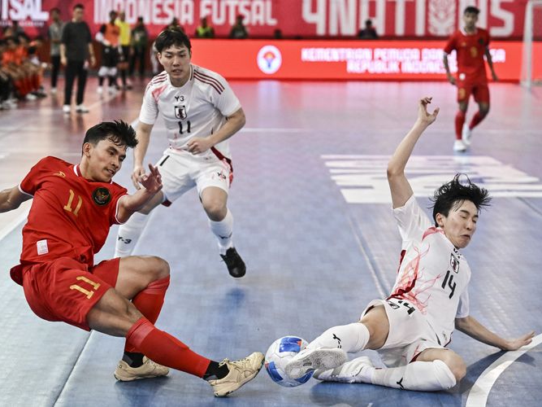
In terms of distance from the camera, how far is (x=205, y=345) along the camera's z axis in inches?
219

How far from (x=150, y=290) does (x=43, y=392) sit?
0.78m

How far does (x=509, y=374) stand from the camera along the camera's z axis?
5.20 m

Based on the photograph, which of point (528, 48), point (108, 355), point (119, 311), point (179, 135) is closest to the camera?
point (119, 311)

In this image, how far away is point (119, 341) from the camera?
5657mm

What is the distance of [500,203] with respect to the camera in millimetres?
9957

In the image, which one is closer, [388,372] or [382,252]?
[388,372]

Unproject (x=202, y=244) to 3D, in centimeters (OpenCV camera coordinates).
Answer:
(-62, 37, 820)

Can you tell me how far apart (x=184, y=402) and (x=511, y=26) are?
30.0 metres

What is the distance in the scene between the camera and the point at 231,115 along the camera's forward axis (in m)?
7.10

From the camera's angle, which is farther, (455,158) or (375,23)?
(375,23)

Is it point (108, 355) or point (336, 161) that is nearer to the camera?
point (108, 355)

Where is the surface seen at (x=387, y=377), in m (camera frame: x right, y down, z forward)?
(0.63, 0.95, 4.95)

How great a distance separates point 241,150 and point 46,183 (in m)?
9.11

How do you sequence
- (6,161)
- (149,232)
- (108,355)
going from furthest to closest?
(6,161)
(149,232)
(108,355)

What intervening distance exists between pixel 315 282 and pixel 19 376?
2.67 m

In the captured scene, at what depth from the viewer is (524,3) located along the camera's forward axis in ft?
106

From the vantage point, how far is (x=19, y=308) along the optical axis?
6233 mm

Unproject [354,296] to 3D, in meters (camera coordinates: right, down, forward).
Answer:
(0.61, 0.68, 6.62)

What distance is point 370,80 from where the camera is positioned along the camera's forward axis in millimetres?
29557

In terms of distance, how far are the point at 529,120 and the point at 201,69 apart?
1242cm

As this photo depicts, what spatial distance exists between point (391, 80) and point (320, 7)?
466 cm

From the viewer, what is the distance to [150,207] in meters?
6.81
